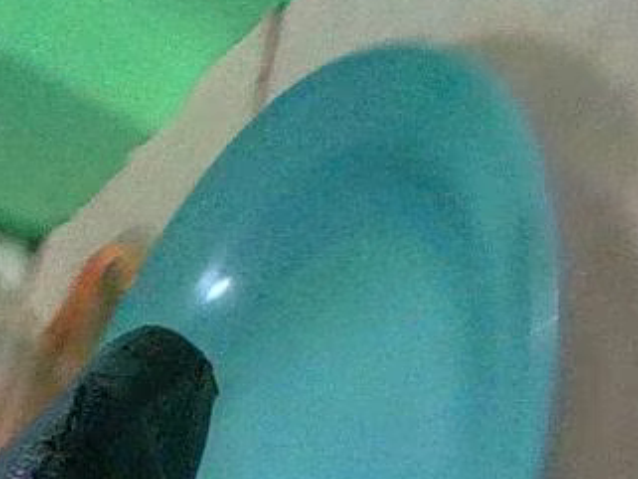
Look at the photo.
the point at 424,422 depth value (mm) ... 176
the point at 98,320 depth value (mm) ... 376
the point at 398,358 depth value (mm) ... 194
